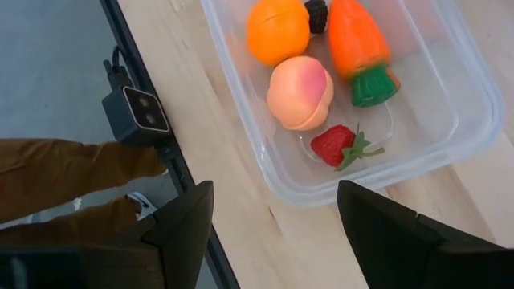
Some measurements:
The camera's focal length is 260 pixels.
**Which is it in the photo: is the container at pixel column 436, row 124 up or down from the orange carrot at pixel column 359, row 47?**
down

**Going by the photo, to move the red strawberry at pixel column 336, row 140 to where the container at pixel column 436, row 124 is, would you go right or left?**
right

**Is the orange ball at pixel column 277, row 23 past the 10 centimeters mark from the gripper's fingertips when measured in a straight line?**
yes

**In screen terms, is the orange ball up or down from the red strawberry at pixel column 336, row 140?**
up

